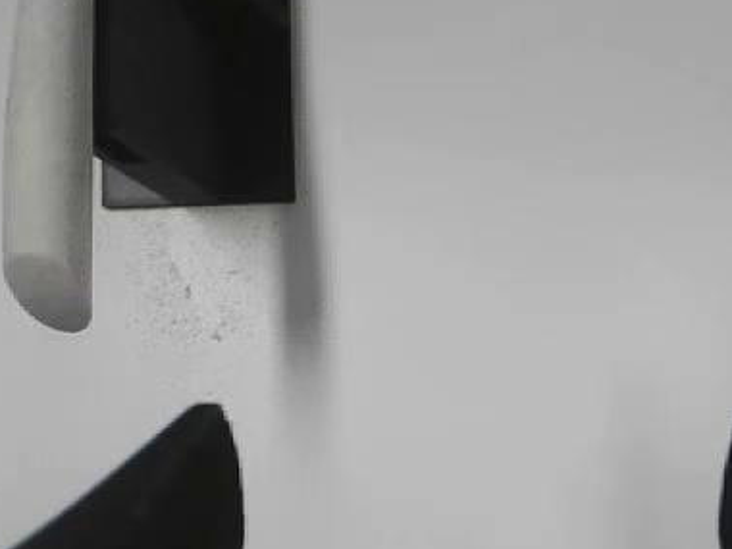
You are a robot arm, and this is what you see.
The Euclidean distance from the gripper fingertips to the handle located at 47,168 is 0.180 m.
